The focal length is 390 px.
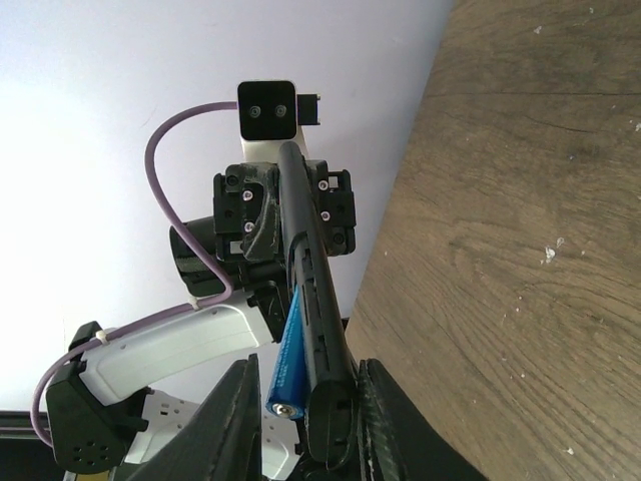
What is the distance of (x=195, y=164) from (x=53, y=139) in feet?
0.696

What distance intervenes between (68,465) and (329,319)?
42.8 cm

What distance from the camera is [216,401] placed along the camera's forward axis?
6.9 cm

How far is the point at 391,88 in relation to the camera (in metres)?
0.683

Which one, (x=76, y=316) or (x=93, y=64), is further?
(x=76, y=316)

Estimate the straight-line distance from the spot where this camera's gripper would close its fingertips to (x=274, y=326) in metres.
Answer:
0.291

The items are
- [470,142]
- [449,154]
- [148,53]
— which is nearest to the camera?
[470,142]

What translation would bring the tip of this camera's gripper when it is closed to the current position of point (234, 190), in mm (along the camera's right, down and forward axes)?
(-59, -68, 174)

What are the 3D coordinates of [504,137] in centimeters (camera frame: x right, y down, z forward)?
(21.1, -11.6, 44.0)

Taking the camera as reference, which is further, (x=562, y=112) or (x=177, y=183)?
(x=177, y=183)

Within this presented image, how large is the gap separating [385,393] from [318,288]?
0.038m

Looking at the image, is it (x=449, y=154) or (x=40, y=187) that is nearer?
(x=449, y=154)

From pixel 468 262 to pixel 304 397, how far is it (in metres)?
0.432

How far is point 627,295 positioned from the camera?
28.9 cm

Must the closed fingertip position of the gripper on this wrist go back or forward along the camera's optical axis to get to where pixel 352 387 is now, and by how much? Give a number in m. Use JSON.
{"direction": "back", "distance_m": 0.017}

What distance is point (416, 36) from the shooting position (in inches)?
26.00

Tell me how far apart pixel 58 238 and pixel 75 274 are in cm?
6.9

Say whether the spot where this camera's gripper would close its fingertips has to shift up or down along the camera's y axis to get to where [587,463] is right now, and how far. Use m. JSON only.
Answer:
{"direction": "down", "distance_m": 0.136}

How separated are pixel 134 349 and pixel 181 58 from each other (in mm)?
444

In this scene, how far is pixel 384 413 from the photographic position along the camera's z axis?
65mm

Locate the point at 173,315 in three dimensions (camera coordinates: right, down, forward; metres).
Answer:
(-0.145, 0.075, 0.391)

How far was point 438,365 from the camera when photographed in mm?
481

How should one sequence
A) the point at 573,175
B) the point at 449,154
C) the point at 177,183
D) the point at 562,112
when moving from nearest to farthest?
the point at 573,175, the point at 562,112, the point at 449,154, the point at 177,183

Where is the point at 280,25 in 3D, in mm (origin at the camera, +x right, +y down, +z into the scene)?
(-59, -337, 609)

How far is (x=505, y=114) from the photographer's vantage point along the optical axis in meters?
0.445

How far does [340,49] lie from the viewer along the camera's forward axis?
0.642 metres

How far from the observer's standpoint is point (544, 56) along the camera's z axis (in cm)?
40.3
